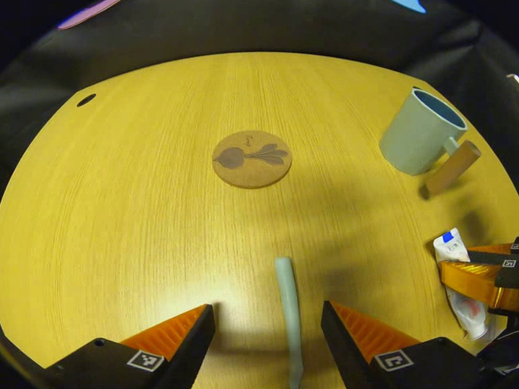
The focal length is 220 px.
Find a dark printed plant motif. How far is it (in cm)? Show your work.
Location: (271, 155)
Opposite edges: (215, 159), (287, 153)
Size in the image = √((287 - 215)² + (159 - 153)²) = 72 px
Physical size ≈ 7.5 cm
Distance = focal length · physical size / size in the image = 220 · 7.5 / 72 = 22.9 cm
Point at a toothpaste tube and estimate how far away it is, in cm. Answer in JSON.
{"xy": [448, 255], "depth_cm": 16.1}
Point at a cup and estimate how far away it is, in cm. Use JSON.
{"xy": [424, 131], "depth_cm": 15.7}
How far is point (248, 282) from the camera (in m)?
0.166
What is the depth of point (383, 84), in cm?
37.4
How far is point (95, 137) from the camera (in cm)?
22.9
